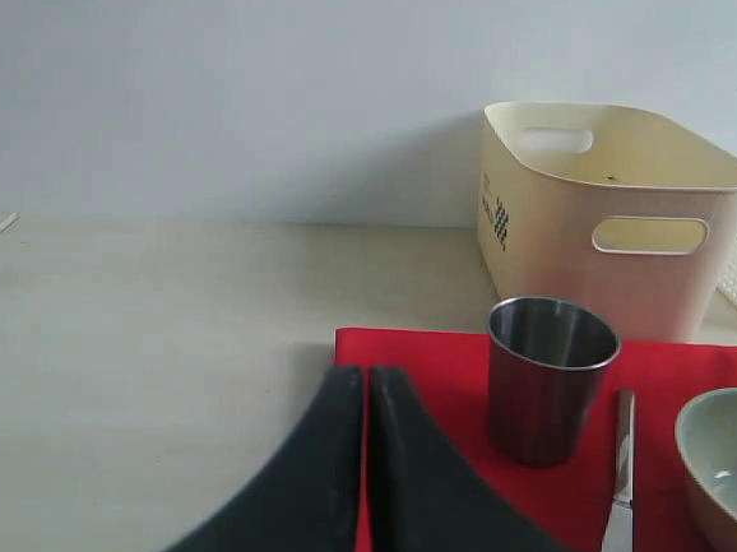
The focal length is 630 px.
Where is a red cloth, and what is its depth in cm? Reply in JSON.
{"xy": [566, 499], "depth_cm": 36.1}
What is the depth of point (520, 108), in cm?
65.3
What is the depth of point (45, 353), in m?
0.478
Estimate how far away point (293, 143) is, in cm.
67.0
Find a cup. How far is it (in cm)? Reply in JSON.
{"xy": [552, 349], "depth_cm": 42.2}
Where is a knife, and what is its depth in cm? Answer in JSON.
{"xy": [617, 541], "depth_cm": 33.2}
